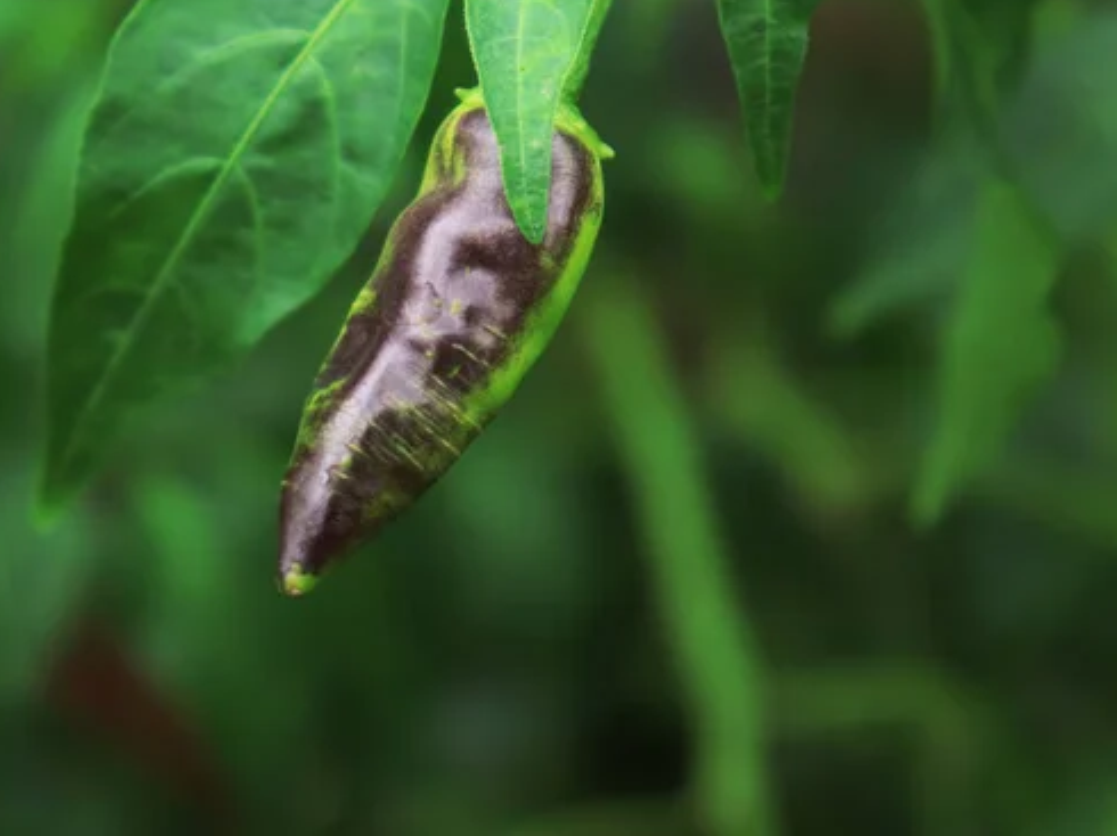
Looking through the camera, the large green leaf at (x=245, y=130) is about 28 cm away.
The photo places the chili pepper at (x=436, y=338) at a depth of 25 cm.
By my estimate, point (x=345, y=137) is 28 cm from the camera.
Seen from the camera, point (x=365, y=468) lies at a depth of 24 cm.
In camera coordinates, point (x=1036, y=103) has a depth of 39 cm.
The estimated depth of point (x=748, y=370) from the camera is 51 cm.
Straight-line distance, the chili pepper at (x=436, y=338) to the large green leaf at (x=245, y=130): 4 cm.
